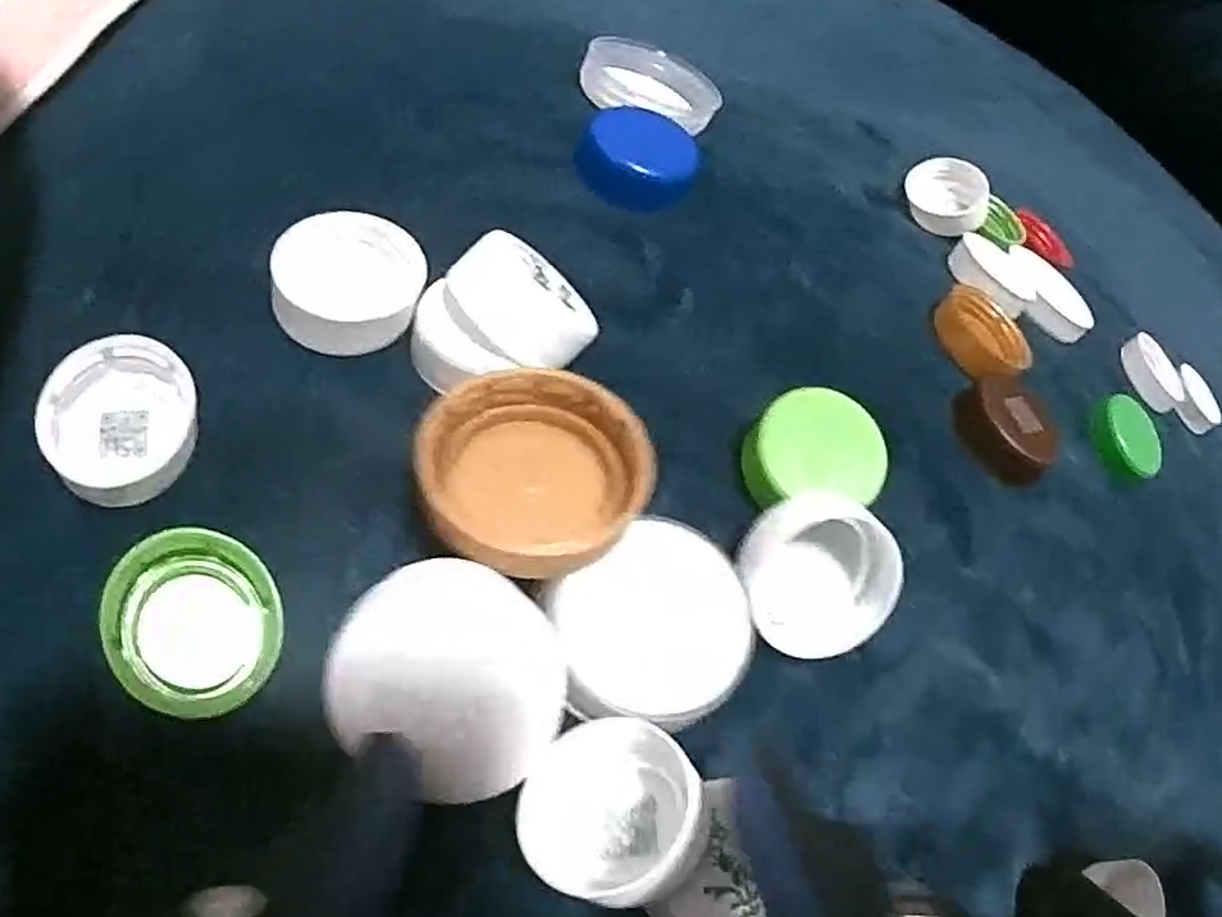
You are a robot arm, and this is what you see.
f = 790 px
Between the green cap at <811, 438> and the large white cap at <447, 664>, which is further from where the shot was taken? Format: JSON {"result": "green cap"}
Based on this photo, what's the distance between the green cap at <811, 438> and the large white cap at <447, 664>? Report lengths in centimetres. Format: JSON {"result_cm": 8.5}
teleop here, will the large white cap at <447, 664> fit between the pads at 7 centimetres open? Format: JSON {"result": true}
